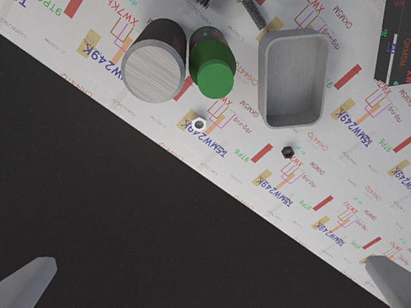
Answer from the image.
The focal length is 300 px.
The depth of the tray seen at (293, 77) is 38.5 cm.
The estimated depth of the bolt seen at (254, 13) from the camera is 33.4 cm.
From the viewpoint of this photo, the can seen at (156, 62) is 23.9 cm away.
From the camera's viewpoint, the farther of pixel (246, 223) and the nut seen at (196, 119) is pixel (246, 223).
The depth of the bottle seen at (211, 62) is 24.1 cm.
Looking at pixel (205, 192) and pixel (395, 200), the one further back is pixel (205, 192).
